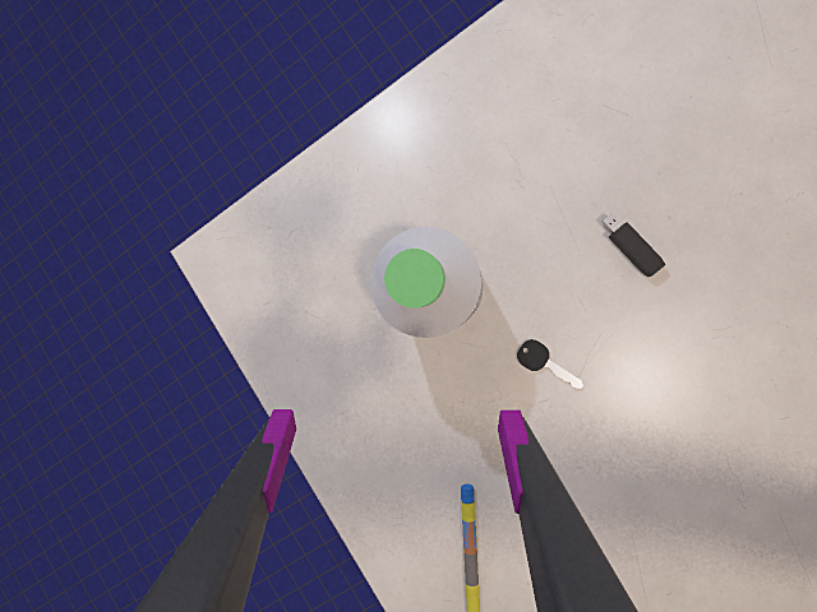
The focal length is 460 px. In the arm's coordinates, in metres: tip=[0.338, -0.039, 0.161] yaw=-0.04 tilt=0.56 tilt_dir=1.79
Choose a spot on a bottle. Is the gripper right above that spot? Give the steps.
Bottle: pixel (427, 282)
Spot straight below the gripper: (453, 350)
Error right in the picture ≈ -0.003 m
Error up in the picture ≈ 0.046 m
Picture right, in the arm's axes = (cos(yaw), sin(yaw)) = (cos(-0.04), sin(-0.04)) = (0.999, -0.040)
Picture up, in the arm's axes = (-sin(yaw), cos(yaw)) = (0.040, 0.999)
Move = error right × picture right + error up × picture up = -0.003 × (0.999, -0.040) + 0.046 × (0.040, 0.999) = (-0.001, 0.046) m
Goal = tip + move = (0.338, -0.039) + (-0.001, 0.046) = (0.337, 0.007) m
Length of the move = √((-0.001)² + 0.046²) = 0.046 m
Lined up (within 0.02 m)? 0.046 ≥ 0.02, so no
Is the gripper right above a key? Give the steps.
Key: pixel (541, 360)
Spot straight below the gripper: (453, 350)
Error right in the picture ≈ 0.066 m
Error up in the picture ≈ -0.006 m
Picture right, in the arm's axes = (cos(yaw), sin(yaw)) = (cos(-0.04), sin(-0.04)) = (0.999, -0.040)
Picture up, in the arm's axes = (-sin(yaw), cos(yaw)) = (0.040, 0.999)
Move = error right × picture right + error up × picture up = 0.066 × (0.999, -0.040) + (-0.006) × (0.040, 0.999) = (0.066, -0.009) m
Goal = tip + move = (0.338, -0.039) + (0.066, -0.009) = (0.404, -0.048) m
Length of the move = √(0.066² + (-0.009)²) = 0.067 m
Lined up (within 0.02 m)? 0.067 ≥ 0.02, so no
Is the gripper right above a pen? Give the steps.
Pen: pixel (470, 548)
Spot straight below the gripper: (453, 350)
Error right in the picture ≈ 0.013 m
Error up in the picture ≈ -0.151 m
Picture right, in the arm's axes = (cos(yaw), sin(yaw)) = (cos(-0.04), sin(-0.04)) = (0.999, -0.040)
Picture up, in the arm's axes = (-sin(yaw), cos(yaw)) = (0.040, 0.999)
Move = error right × picture right + error up × picture up = 0.013 × (0.999, -0.040) + (-0.151) × (0.040, 0.999) = (0.007, -0.151) m
Goal = tip + move = (0.338, -0.039) + (0.007, -0.151) = (0.345, -0.190) m
Length of the move = √(0.007² + (-0.151)²) = 0.151 m
Lined up (within 0.02 m)? 0.151 ≥ 0.02, so no
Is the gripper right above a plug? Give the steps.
Plug: pixel (633, 246)
Spot straight below the gripper: (453, 350)
Error right in the picture ≈ 0.129 m
Error up in the picture ≈ 0.076 m
Picture right, in the arm's axes = (cos(yaw), sin(yaw)) = (cos(-0.04), sin(-0.04)) = (0.999, -0.040)
Picture up, in the arm's axes = (-sin(yaw), cos(yaw)) = (0.040, 0.999)
Move = error right × picture right + error up × picture up = 0.129 × (0.999, -0.040) + 0.076 × (0.040, 0.999) = (0.132, 0.071) m
Goal = tip + move = (0.338, -0.039) + (0.132, 0.071) = (0.470, 0.032) m
Length of the move = √(0.132² + 0.071²) = 0.150 m
Lined up (within 0.02 m)? 0.150 ≥ 0.02, so no
